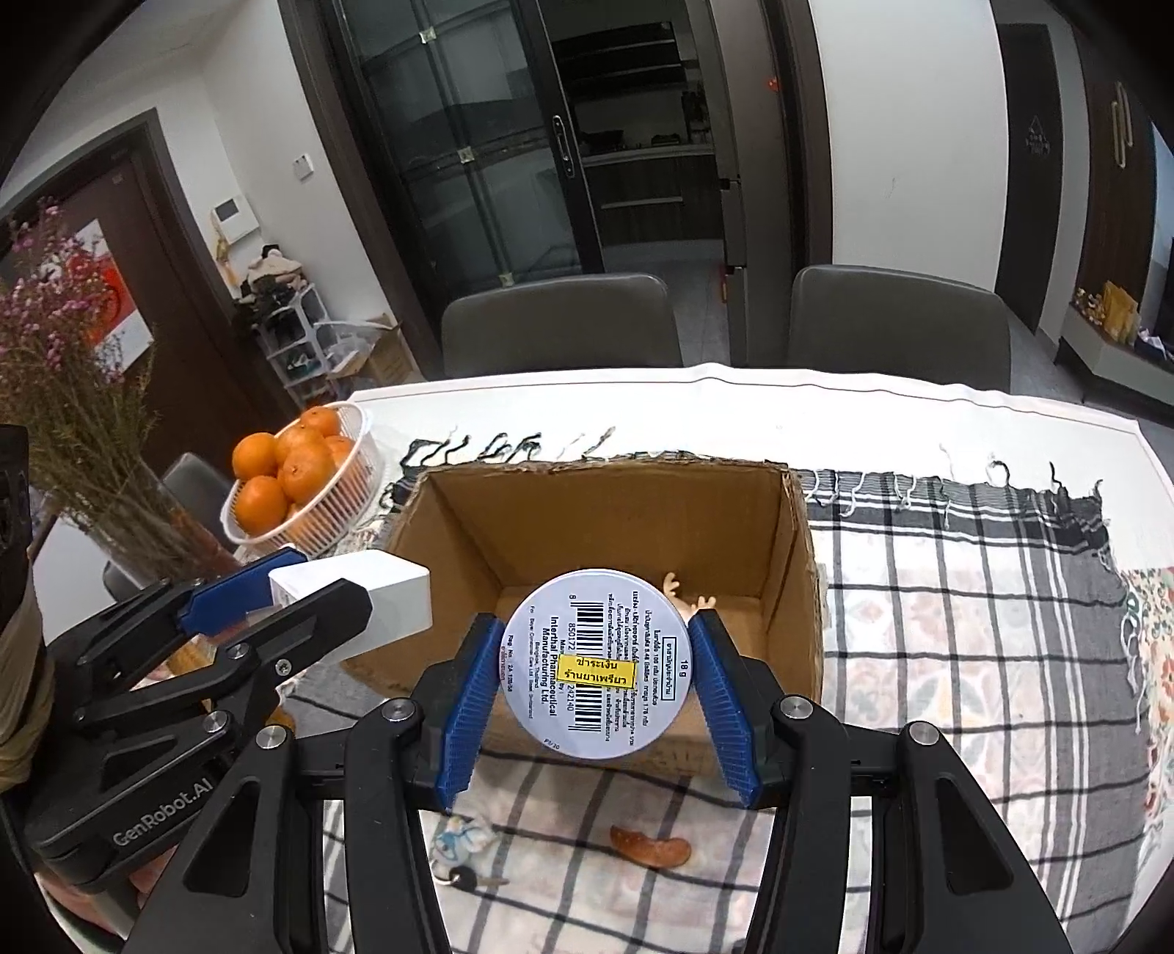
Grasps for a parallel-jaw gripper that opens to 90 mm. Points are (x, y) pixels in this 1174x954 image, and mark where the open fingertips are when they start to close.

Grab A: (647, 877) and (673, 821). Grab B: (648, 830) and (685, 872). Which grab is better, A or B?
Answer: A

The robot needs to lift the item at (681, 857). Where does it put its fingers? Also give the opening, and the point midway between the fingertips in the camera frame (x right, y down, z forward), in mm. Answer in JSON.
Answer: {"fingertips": [[642, 878], [657, 820]], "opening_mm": 44, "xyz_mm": [36, 222, 229]}

